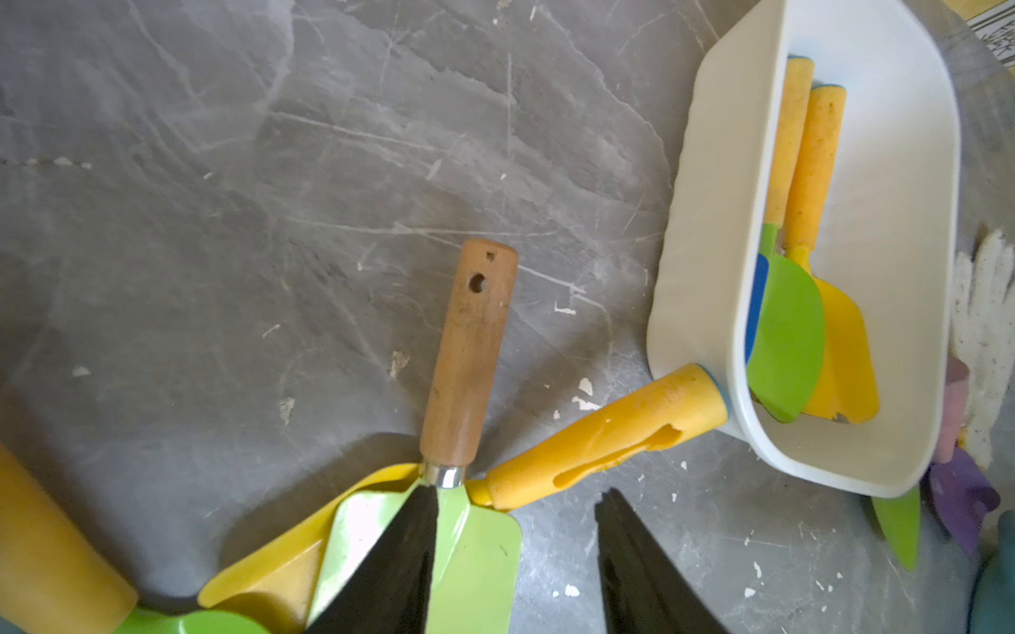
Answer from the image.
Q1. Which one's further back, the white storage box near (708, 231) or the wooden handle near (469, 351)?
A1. the white storage box

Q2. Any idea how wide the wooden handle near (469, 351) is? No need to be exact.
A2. 1 inch

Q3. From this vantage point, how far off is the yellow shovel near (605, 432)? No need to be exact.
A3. 6 inches

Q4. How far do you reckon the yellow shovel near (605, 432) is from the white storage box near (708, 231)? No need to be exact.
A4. 4 inches

